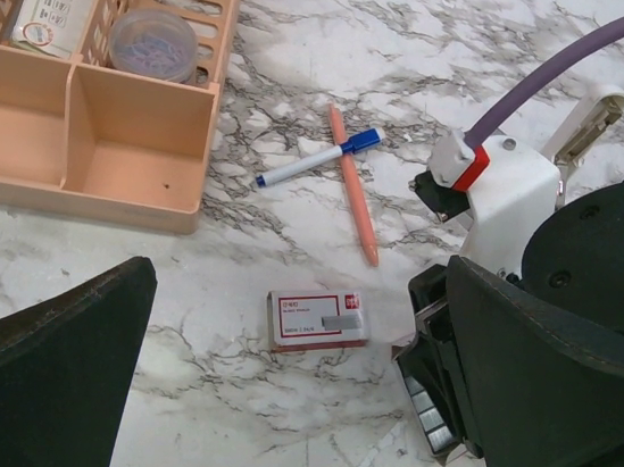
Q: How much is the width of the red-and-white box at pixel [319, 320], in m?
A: 0.039 m.
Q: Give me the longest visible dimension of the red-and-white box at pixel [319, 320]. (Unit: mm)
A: 68 mm.
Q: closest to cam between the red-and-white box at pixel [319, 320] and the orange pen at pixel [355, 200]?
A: The red-and-white box.
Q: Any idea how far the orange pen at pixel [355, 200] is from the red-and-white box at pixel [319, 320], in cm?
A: 10.1 cm.
